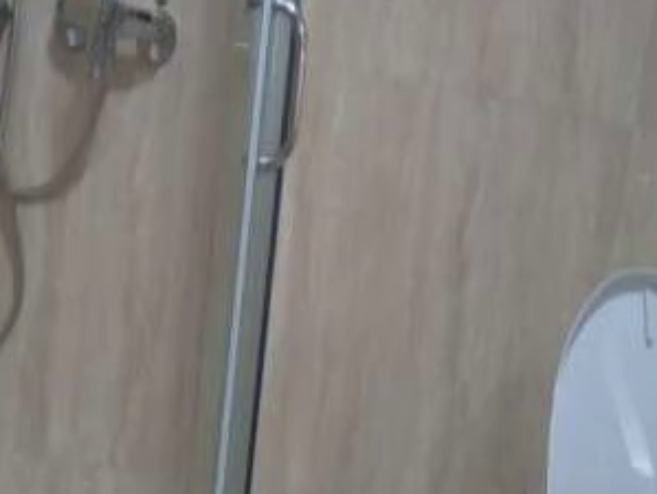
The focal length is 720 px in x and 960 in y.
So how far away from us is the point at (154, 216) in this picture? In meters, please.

1.223 m.

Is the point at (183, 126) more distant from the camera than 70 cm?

Yes.

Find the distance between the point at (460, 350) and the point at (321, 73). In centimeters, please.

45.1 cm.

